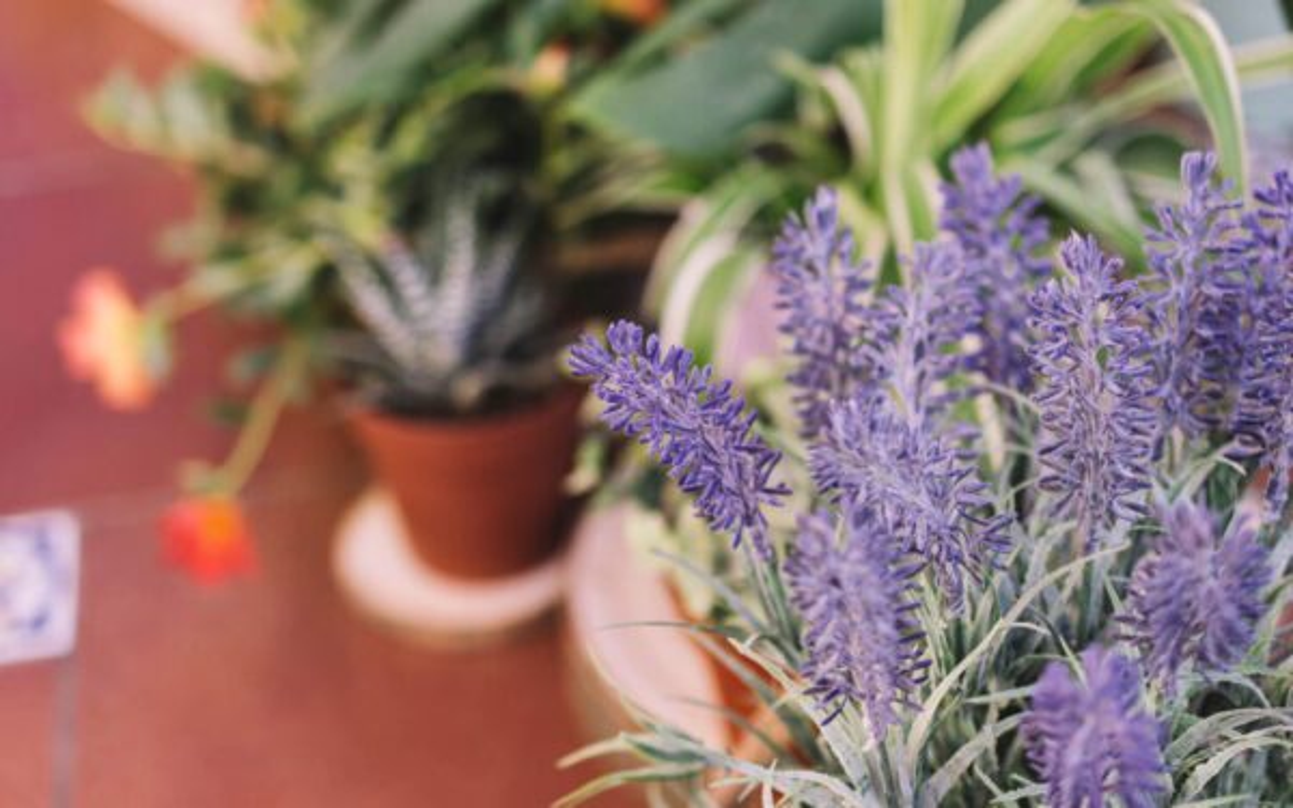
[request] gripper aperture needed for the silvery green foliage near (449, 307) in centimetres? Leave out the unit.
[reply] 11.9
[request] I want to know how far the terracotta pot near (477, 481) is from the camera. Report lengths in centimetres. Leave out the unit.
[reply] 102.7
[request] Length of the potted plant near (460, 380) in centimetres? Leave out the unit.
[reply] 20.3
[request] What is the longest dimension of the pot saucer near (432, 591) in centimetres? Leave out the unit.
[reply] 11.6
